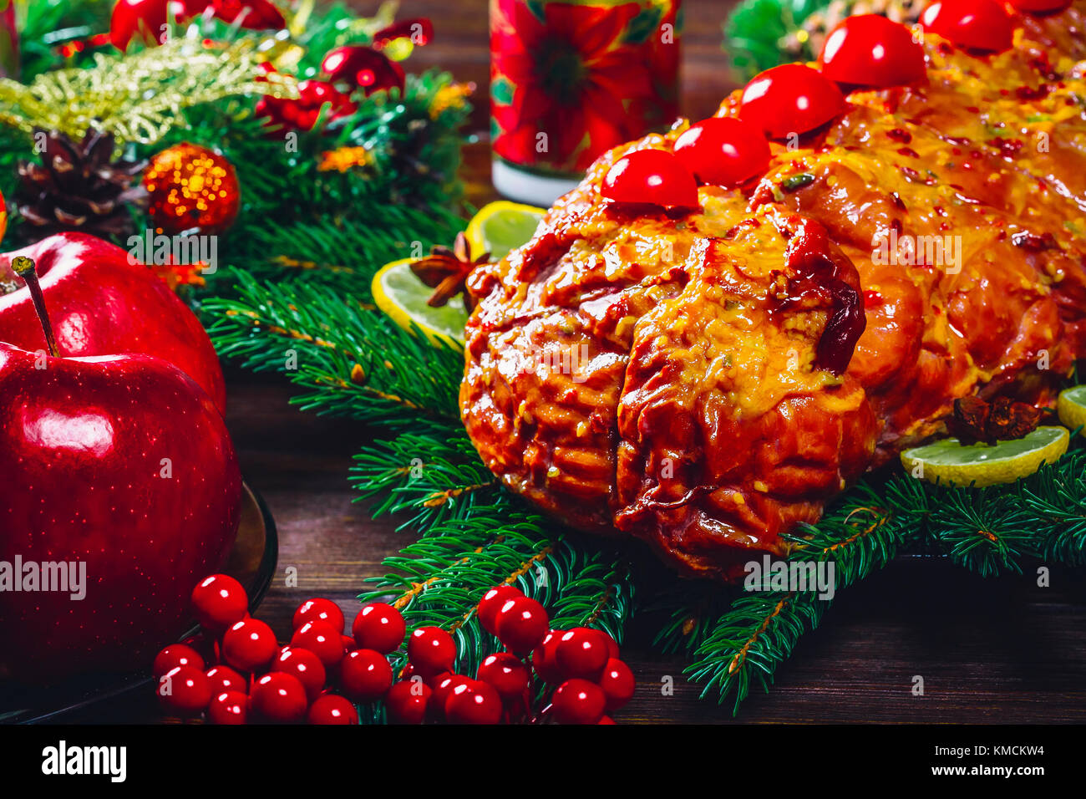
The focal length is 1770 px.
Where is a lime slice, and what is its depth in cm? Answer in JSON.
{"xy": [987, 458], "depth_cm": 52.4}
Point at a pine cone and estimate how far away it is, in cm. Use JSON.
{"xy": [79, 187], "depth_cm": 65.3}
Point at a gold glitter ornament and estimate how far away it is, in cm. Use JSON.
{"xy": [191, 190], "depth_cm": 65.5}
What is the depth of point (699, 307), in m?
0.499
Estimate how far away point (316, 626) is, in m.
0.483
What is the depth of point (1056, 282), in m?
0.543
